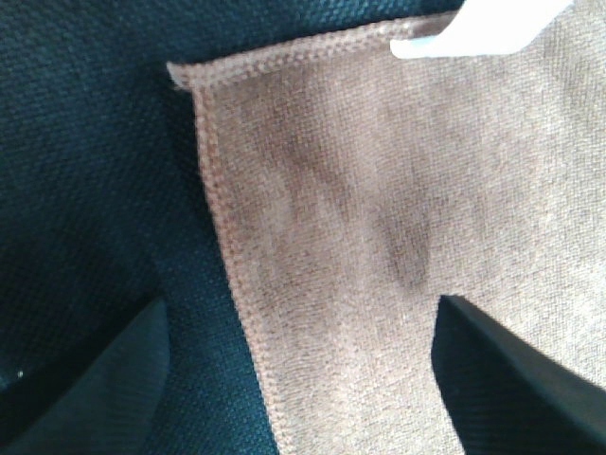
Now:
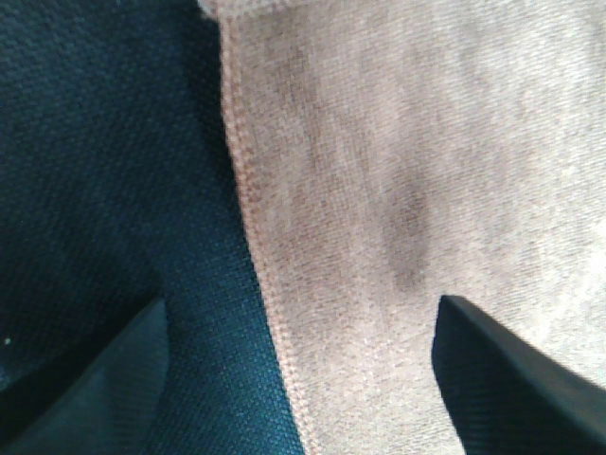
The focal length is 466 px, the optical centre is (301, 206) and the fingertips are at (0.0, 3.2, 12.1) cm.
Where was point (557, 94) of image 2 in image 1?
[529, 145]
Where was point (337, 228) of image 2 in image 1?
[320, 278]
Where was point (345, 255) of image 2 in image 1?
[328, 303]
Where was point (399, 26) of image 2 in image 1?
[371, 86]
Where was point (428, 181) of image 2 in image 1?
[407, 229]
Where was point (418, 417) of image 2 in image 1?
out of view
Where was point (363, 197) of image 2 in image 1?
[345, 247]
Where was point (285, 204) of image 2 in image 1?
[269, 254]
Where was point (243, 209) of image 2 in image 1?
[226, 261]
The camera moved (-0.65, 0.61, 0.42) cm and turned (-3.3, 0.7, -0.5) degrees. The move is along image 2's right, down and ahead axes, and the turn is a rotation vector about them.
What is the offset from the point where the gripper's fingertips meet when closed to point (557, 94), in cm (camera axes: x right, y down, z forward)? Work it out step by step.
Same point in image 1: (529, 145)
Lens distortion: small
Without the rotation = (529, 145) rotated by (3.3, -0.7, 0.5) degrees = (525, 120)
Parallax in x = 525 - 557 = -32 px
Pixels from centre = 525 - 301 = 224 px
Depth = (focal length · move right - pixels from centre · move ahead) / parallax = (466 · (-0.65) - 224 · 0.42) / (-32) = (-302.9 - 94.08) / (-32) = -396.98 / (-32) = 12.4 cm
Right of the camera = (x - centre x) · depth / focal length = (557 - 301) · 12.4 / 466 = 6.8 cm
Down from the camera = (y - centre y) · depth / focal length = (94 - 206) · 12.4 / 466 = -3.0 cm
Offset = (right, down, depth) - fingertips = (6.8, -3.0, 12.4) - (0.0, 3.2, 12.1) = (6.8, -6.2, 0.3) cm
Between the fingers? no
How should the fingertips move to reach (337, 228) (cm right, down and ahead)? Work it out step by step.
Same point in image 1: (320, 278)
Lens distortion: small
Without the rotation = (320, 278) rotated by (3.3, -0.7, 0.5) degrees = (314, 251)
Parallax in x = 314 - 337 = -23 px
Pixels from centre = 314 - 301 = 13 px
Depth = (focal length · move right - pixels from centre · move ahead) / parallax = (466 · (-0.65) - 13 · 0.42) / (-23) = (-302.9 - 5.46) / (-23) = -308.36 / (-23) = 13.4 cm
Right of the camera = (x - centre x) · depth / focal length = (337 - 301) · 13.4 / 466 = 1.0 cm
Down from the camera = (y - centre y) · depth / focal length = (228 - 206) · 13.4 / 466 = 0.6 cm
Offset = (right, down, depth) - fingertips = (1.0, 0.6, 13.4) - (0.0, 3.2, 12.1) = (1.0, -2.6, 1.3) cm
Between the fingers? no
